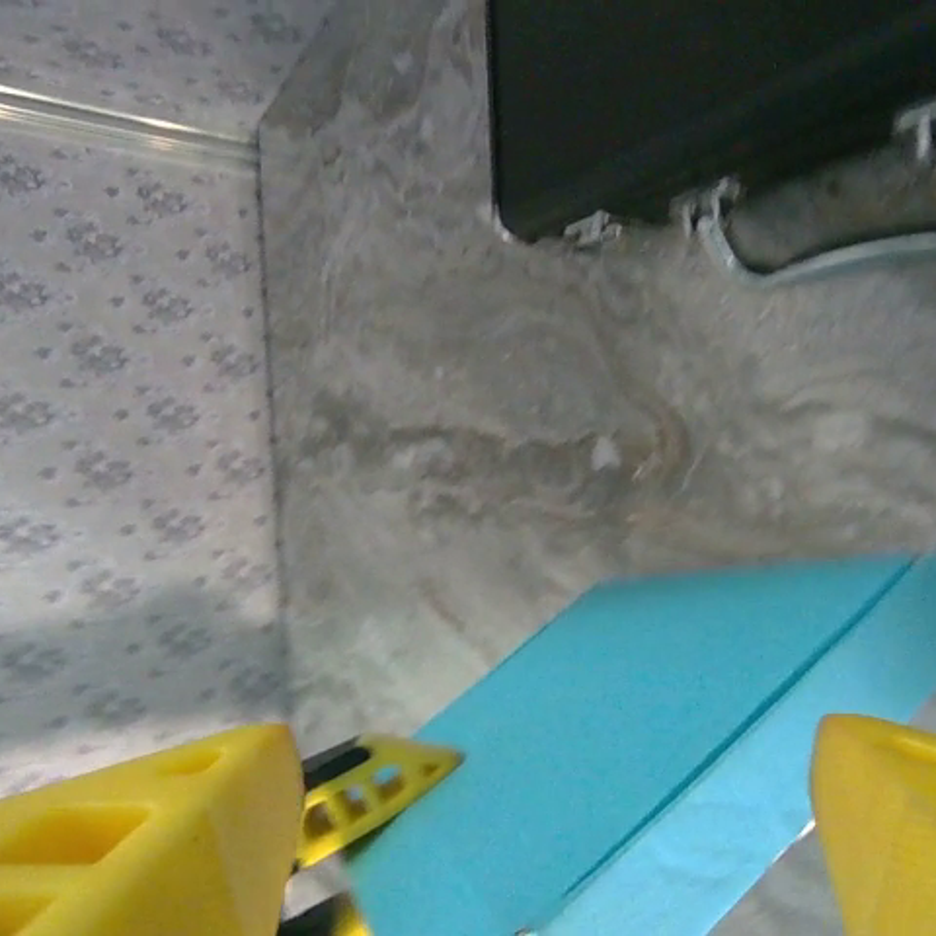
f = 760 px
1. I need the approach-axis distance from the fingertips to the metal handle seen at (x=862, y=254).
Around 7.9 in to go.
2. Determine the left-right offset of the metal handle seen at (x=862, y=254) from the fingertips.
Maybe 4.3 in right.
